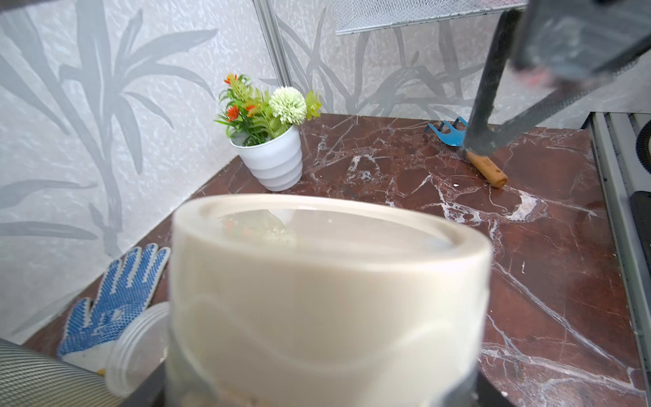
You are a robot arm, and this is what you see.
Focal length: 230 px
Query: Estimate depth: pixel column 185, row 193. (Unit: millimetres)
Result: Its depth is about 562 millimetres.
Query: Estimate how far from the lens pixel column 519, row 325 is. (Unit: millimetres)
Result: Around 244 millimetres.
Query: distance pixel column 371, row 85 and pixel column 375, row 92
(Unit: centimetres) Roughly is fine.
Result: Best guess: 2 centimetres.
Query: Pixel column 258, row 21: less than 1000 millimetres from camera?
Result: Yes
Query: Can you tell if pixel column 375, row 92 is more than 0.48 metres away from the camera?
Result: Yes
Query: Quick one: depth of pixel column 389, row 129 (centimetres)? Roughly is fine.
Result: It's roughly 56 centimetres from the lens.
